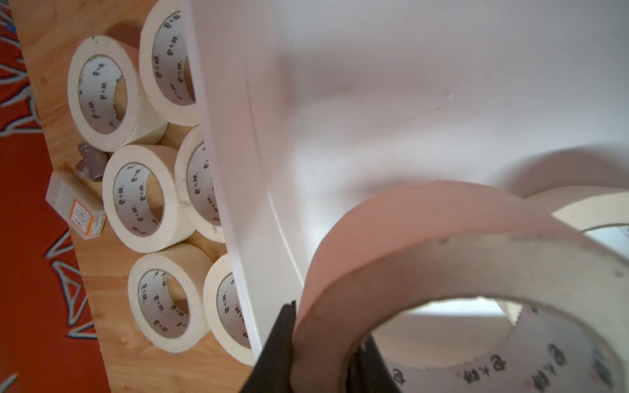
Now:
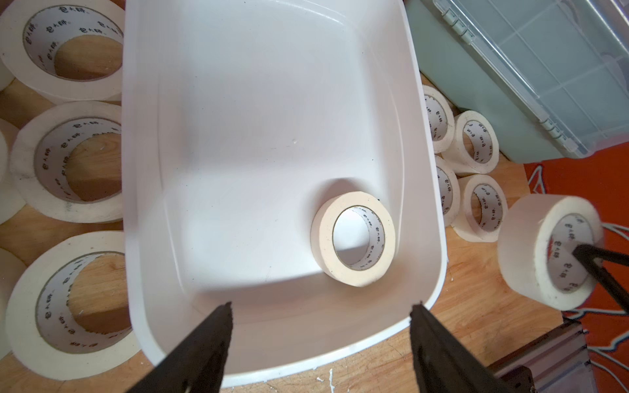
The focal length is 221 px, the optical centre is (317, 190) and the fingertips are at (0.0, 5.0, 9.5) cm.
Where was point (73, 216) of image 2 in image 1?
[219, 238]
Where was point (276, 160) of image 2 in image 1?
[415, 137]
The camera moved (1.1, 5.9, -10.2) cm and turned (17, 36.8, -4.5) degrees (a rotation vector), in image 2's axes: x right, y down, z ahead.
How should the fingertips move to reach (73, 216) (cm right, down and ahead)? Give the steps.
Match in image 1: (219, 238)
Lens distortion: small
Corrected for the turn = (219, 238) rotated by (-17, -36.8, 4.5) degrees = (-161, 383)
Disparity in x = -161 - 73 = -234 px
Pixels from centre = -161 - 317 = -478 px
Depth = (focal length · move right - pixels from centre · move ahead) / disparity = (221 · 1.1 - (-478) · (-10.2)) / (-234) = (243.1 - 4875.6) / (-234) = -4632.5 / (-234) = 19.8 cm
Right of the camera = (x - centre x) · depth / focal length = (73 - 317) · 19.8 / 221 = -21.9 cm
Down from the camera = (y - centre y) · depth / focal length = (216 - 190) · 19.8 / 221 = 2.3 cm
From the fingertips = (right, down, depth) - fingertips = (-21.9, 2.3, 19.8) - (0.0, 5.0, 9.5) = (-21.9, -2.7, 10.3) cm
Between the fingers? no
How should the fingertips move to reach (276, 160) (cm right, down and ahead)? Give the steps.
Match in image 1: (415, 137)
Lens distortion: small
Corrected for the turn = (415, 137) rotated by (-17, -36.8, 4.5) degrees = (266, 209)
Disparity in y = 209 - 160 = 49 px
Pixels from centre = 209 - 190 = 19 px
Depth = (focal length · move down - pixels from centre · move ahead) / disparity = (221 · 5.9 - 19 · (-10.2)) / 49 = (1303.9 - (-193.8)) / 49 = 1497.7 / 49 = 30.6 cm
Right of the camera ≈ -5.7 cm
Down from the camera ≈ -3.8 cm
From the fingertips = (right, down, depth) - fingertips = (-5.7, -3.8, 30.6) - (0.0, 5.0, 9.5) = (-5.7, -8.8, 21.1) cm
Between the fingers? no
